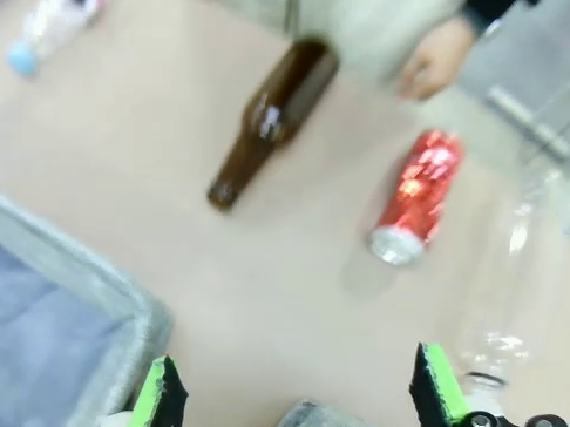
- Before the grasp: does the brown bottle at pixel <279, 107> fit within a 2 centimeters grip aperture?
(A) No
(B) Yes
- A
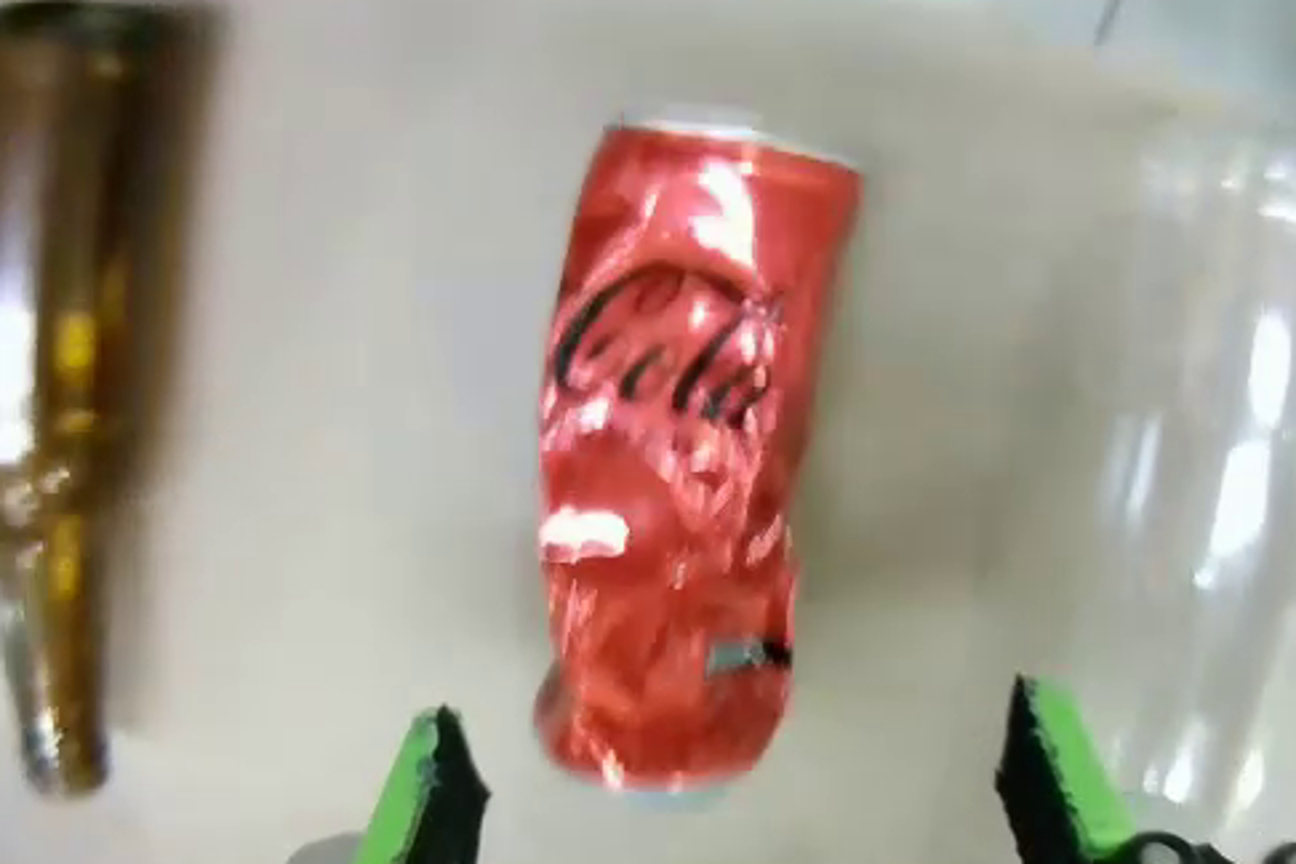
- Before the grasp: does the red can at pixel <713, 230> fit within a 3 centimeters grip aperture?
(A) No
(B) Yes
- A
